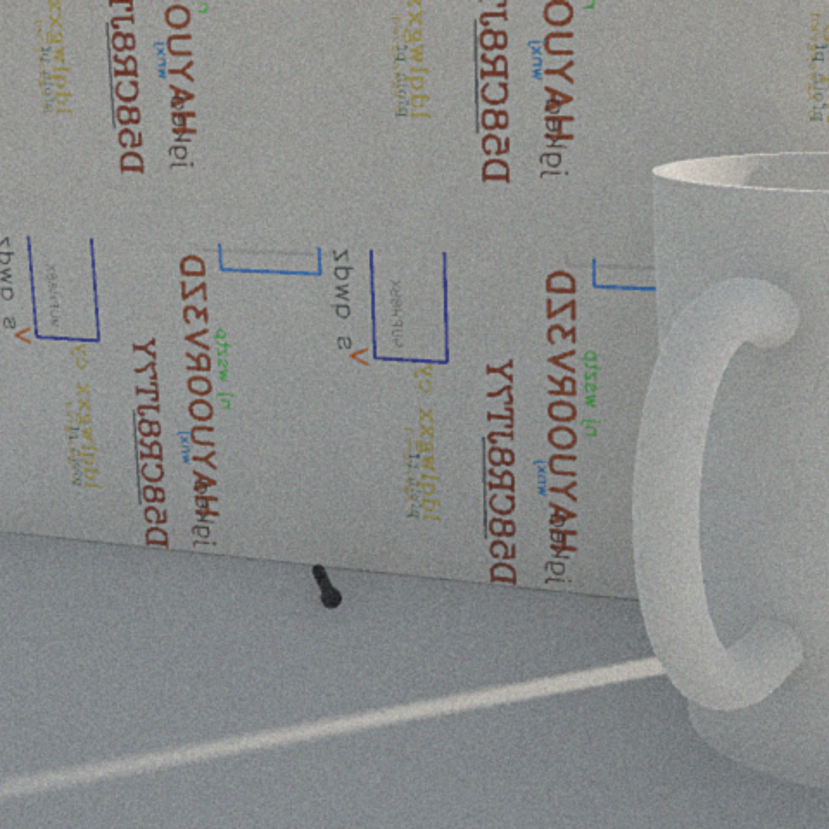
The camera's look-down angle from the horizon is 13°.
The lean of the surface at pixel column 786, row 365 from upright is 3°.
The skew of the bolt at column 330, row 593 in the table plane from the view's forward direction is 11°.
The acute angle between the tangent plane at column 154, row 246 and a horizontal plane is 90°.
